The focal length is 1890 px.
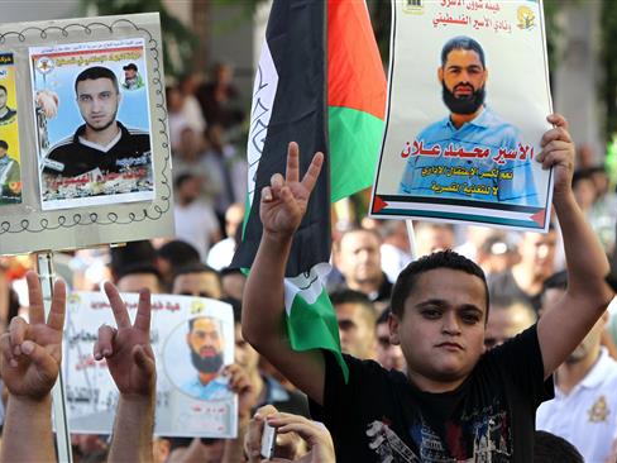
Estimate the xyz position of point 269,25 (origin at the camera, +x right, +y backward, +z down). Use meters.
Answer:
(-0.13, -6.21, -0.67)

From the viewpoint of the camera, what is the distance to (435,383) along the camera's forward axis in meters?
5.47

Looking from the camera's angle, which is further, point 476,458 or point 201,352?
point 201,352

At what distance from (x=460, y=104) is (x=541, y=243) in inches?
200

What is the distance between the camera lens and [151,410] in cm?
523

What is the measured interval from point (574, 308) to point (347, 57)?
166cm

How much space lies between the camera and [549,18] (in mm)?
17557

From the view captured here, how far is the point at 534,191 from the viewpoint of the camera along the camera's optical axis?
5935 millimetres

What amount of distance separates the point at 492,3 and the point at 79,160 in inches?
57.7

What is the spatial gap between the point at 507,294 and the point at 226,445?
165 cm

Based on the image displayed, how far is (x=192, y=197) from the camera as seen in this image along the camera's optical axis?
52.2ft

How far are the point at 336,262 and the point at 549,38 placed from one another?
684 centimetres

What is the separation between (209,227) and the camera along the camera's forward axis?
15767mm

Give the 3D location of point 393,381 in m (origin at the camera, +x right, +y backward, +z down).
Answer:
(0.25, -5.51, 0.44)

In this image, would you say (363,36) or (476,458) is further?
(363,36)

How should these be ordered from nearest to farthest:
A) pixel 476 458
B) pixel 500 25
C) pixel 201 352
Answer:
pixel 476 458, pixel 500 25, pixel 201 352

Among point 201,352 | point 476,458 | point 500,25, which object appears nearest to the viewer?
point 476,458

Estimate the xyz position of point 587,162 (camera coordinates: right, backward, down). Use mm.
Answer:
(3274, -22171, -809)

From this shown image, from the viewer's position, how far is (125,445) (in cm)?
512

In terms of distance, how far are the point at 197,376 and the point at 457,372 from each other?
295 centimetres

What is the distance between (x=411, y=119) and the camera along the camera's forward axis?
618cm

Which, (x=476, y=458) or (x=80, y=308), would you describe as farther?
(x=80, y=308)

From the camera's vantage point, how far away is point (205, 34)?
23.2 m
